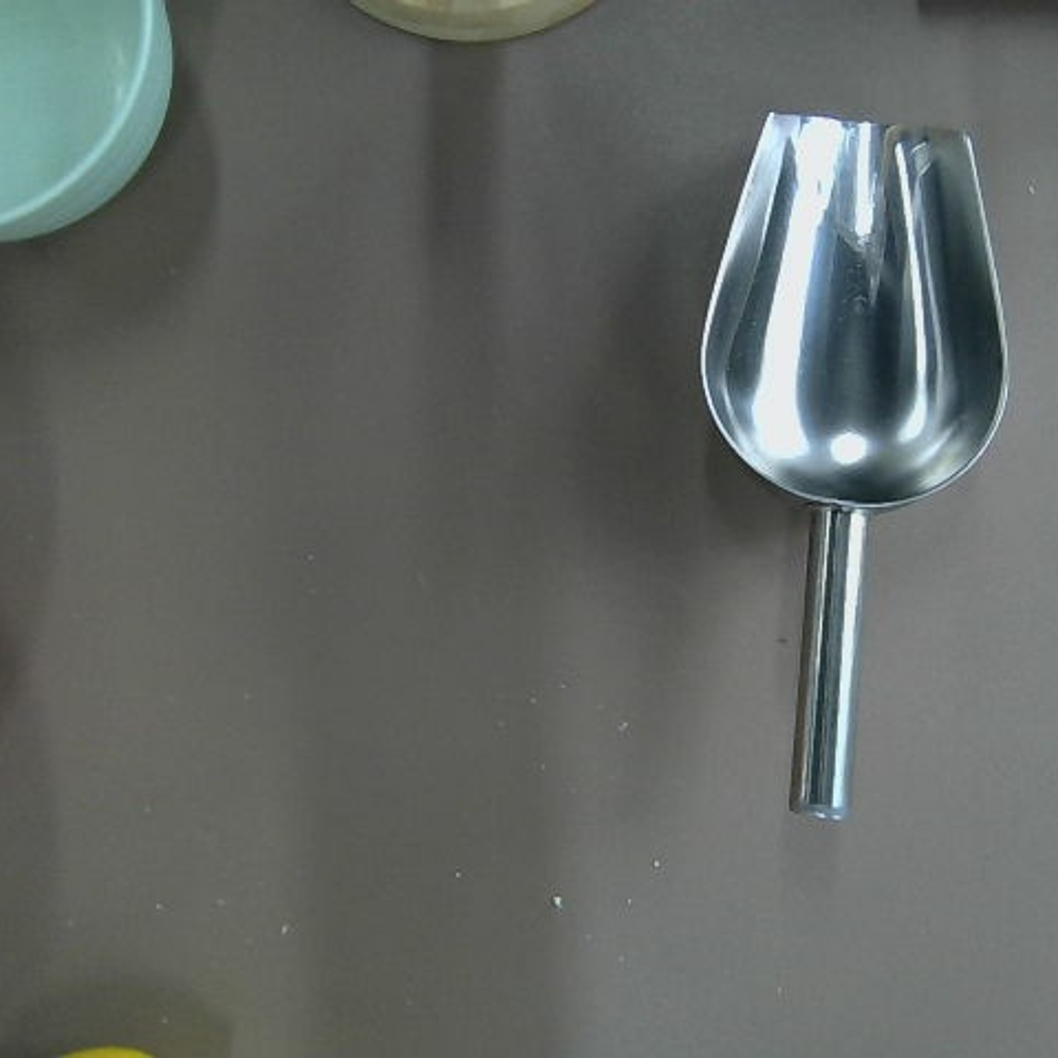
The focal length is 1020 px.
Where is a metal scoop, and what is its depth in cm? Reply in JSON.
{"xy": [854, 364], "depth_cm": 33.7}
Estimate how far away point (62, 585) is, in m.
0.364
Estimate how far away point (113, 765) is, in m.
0.361
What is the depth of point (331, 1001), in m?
0.357
